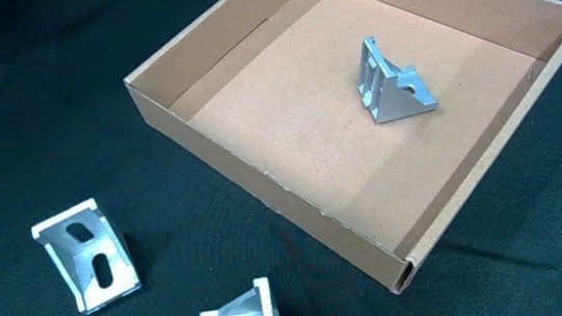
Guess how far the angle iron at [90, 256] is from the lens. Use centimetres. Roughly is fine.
Roughly 23 cm.
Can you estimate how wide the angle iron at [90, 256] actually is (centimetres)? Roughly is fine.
Roughly 4 cm.
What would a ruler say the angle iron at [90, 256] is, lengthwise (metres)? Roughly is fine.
Roughly 0.05 m.
